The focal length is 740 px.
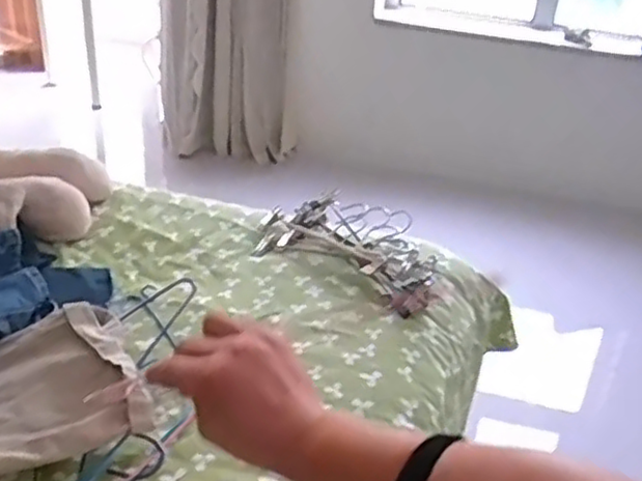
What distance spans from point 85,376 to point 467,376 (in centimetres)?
52.0

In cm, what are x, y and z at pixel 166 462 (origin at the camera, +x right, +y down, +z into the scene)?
(-16.3, 23.5, 79.1)

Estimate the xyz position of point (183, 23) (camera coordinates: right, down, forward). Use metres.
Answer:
(-0.484, -0.764, 2.645)

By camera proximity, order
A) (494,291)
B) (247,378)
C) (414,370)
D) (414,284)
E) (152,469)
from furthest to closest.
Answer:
(494,291) → (414,284) → (414,370) → (152,469) → (247,378)

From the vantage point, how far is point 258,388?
54.6 cm

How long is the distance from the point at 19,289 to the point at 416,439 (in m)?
0.66

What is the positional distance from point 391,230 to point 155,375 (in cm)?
67.6

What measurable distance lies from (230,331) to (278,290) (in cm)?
50.2

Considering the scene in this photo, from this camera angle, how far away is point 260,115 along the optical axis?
2813mm

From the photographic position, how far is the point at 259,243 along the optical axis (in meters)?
1.21

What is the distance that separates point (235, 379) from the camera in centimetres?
54.9

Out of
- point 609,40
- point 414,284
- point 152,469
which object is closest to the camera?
point 152,469

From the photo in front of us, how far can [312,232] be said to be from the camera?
1.22 metres

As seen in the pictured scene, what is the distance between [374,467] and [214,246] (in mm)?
734

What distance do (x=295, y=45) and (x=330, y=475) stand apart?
225.8cm

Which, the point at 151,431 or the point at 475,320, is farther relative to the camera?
the point at 475,320

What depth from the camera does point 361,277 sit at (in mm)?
1126

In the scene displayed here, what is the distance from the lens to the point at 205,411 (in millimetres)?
568

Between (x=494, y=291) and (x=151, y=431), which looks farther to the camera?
(x=494, y=291)

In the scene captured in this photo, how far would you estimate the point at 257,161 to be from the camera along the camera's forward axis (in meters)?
2.93

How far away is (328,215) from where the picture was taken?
4.175 feet

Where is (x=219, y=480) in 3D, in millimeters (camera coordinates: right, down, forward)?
(-104, 246, 767)

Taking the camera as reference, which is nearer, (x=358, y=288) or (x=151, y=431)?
(x=151, y=431)
